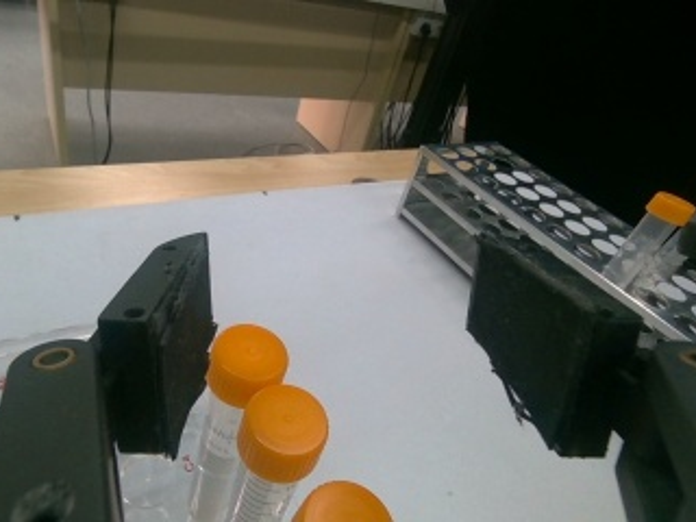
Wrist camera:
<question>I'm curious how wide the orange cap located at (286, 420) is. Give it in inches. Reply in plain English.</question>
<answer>The orange cap located at (286, 420) is roughly 0.8 inches across.</answer>
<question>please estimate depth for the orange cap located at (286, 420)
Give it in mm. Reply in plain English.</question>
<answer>Looking through the camera, the orange cap located at (286, 420) is about 111 millimetres away.</answer>
